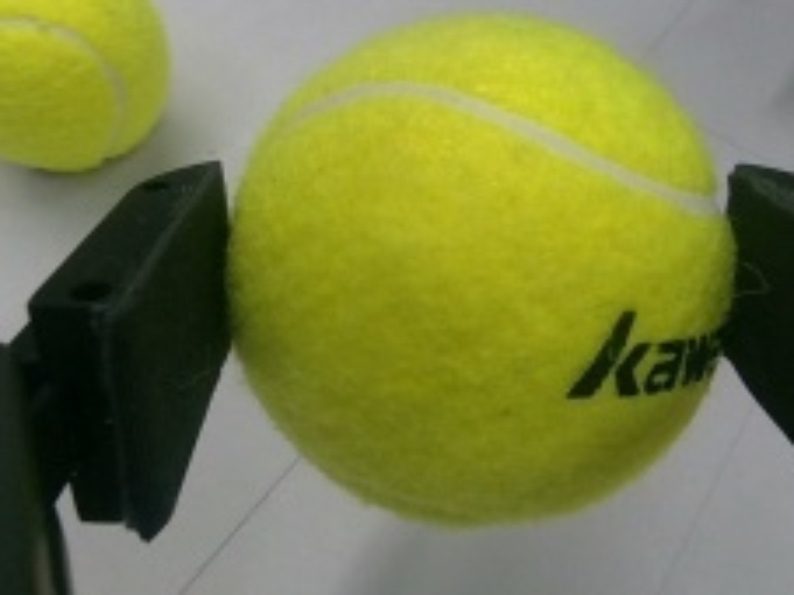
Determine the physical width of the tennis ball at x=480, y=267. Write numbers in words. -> two inches
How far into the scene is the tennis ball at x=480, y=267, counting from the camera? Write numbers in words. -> three inches
